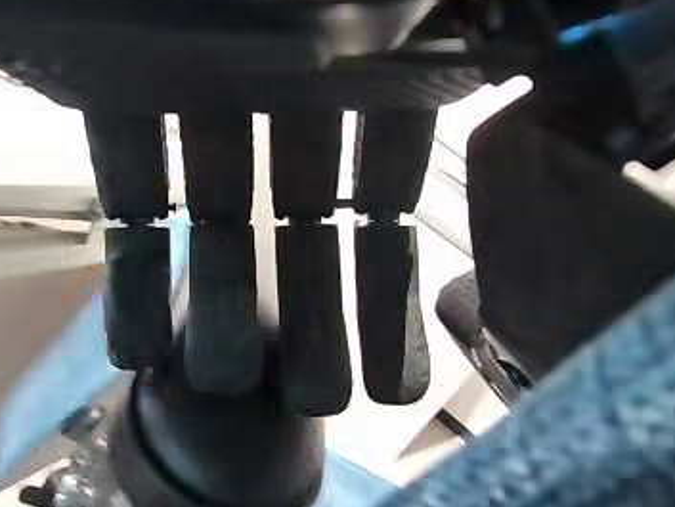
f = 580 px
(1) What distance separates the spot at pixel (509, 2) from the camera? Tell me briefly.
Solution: Maybe 6.6 cm.
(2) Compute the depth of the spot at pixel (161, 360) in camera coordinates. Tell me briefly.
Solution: 11.5 cm.
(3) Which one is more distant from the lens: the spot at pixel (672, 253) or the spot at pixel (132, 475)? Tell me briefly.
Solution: The spot at pixel (132, 475), I'd say.
